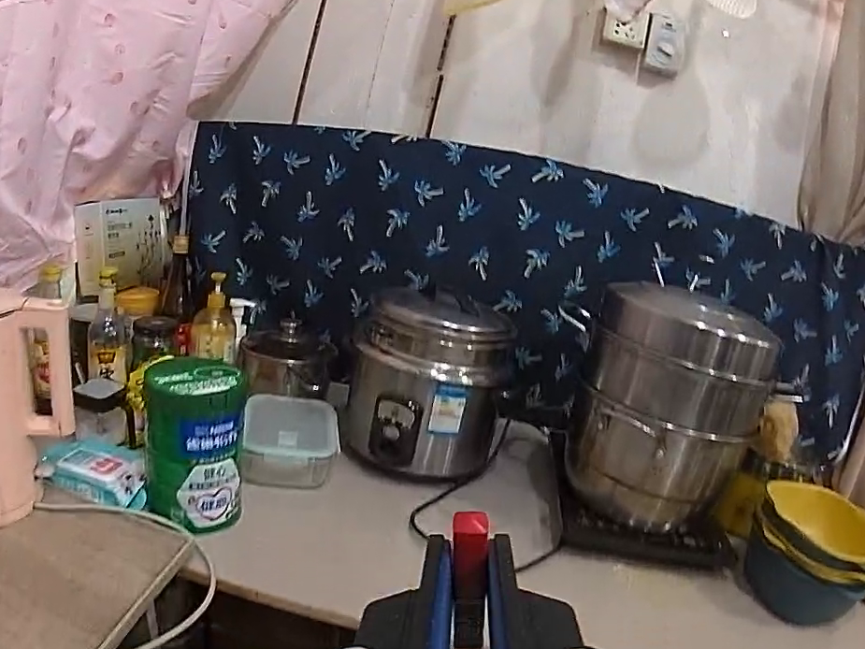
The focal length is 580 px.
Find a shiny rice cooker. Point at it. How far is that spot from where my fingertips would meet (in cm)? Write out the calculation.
Where the fingertips would meet: pixel (467, 549), depth ≈ 13.1 cm
Shiny rice cooker: pixel (426, 393), depth ≈ 81.2 cm
Ahead = object depth - fingertip depth = 81.2 - 13.1 = 68.1 cm
Right of the fingertips ≈ -5.9 cm
Down from the fingertips ≈ -4.4 cm
Distance = √(ahead² + right² + down²) = √(68.1² + (-5.9)² + (-4.4)²) = 68.5 cm
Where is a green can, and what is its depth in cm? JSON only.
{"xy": [194, 435], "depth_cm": 58.1}
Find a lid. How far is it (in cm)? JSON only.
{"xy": [291, 439], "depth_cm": 78.1}
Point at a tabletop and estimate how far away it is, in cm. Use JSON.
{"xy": [375, 542], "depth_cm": 71.1}
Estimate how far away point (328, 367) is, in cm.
103.6
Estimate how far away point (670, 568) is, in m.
0.797
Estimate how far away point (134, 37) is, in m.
0.668
